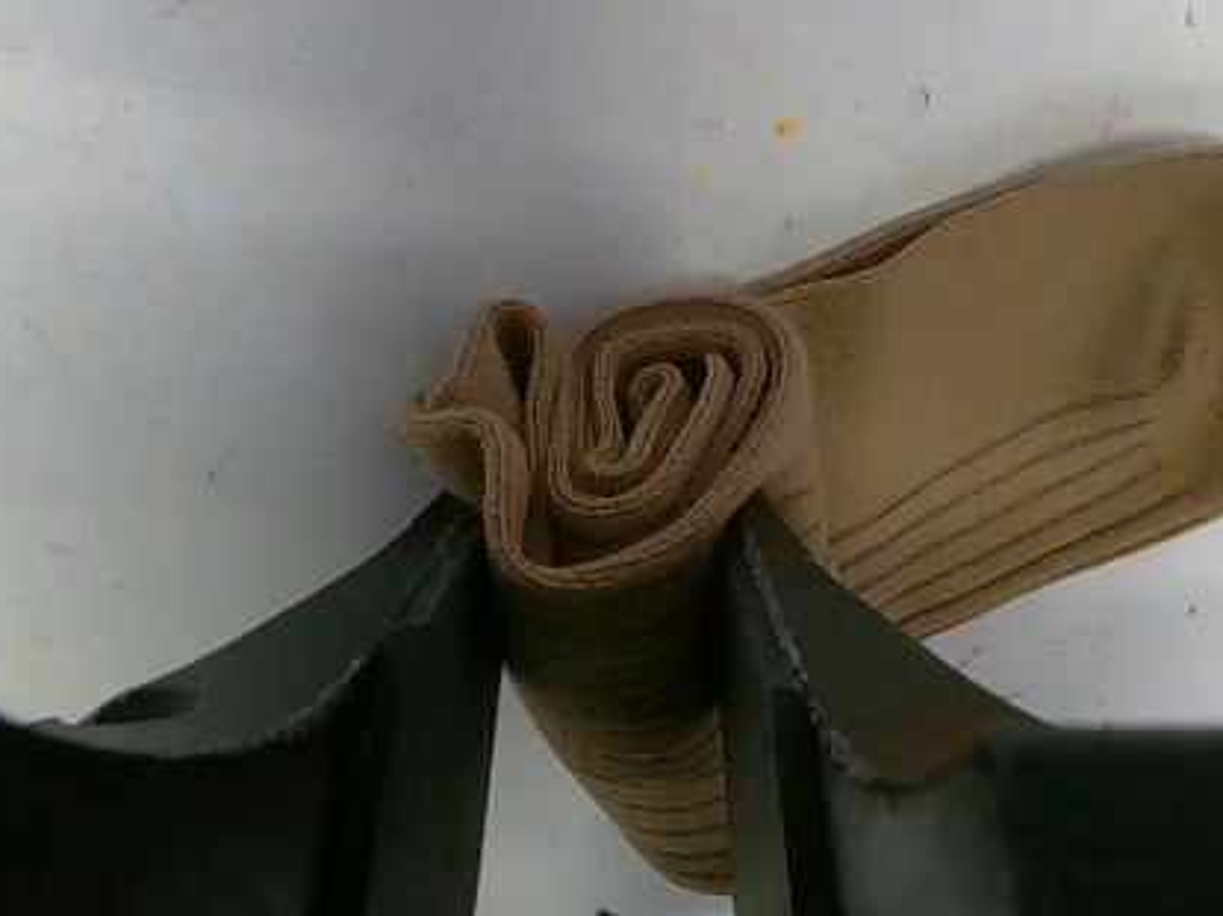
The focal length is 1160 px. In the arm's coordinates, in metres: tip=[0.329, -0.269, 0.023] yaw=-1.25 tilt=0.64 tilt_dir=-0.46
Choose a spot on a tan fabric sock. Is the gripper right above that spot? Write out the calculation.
Tan fabric sock: pixel (1041, 375)
Going straight down, the gripper lands at: (615, 497)
Error right in the image ~ 0.077 m
Error up in the image ~ 0.000 m
Image right, in the arm's axes = (cos(yaw), sin(yaw)) = (cos(-1.25), sin(-1.25)) = (0.315, -0.949)
Image up, in the arm's axes = (-sin(yaw), cos(yaw)) = (0.949, 0.315)
Move = error right * image right + error up * image up = 0.077 * (0.315, -0.949) + 0.000 * (0.949, 0.315) = (0.024, -0.073) m
New position = tip + move = (0.329, -0.269) + (0.024, -0.073) = (0.353, -0.342) m
Length of the move = sqrt(0.024**2 + (-0.073)**2) = 0.077 m
Lined up (within 0.02 m)? 0.077 >= 0.02, so no
